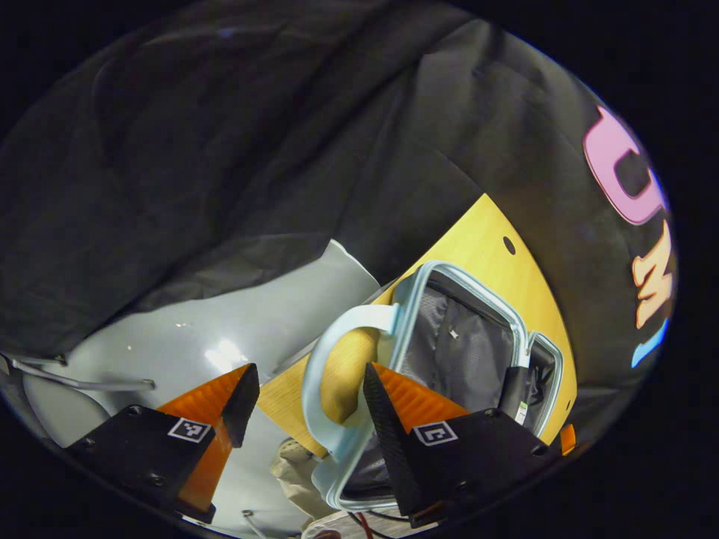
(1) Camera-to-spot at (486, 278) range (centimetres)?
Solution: 42.8
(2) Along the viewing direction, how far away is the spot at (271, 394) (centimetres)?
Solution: 18.1
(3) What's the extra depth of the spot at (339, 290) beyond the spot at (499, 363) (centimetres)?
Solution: 84.5
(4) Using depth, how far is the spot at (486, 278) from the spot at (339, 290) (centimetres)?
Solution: 77.5
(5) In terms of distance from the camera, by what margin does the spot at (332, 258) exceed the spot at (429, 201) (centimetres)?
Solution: 39.4
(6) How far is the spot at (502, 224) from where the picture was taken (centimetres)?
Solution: 59.0
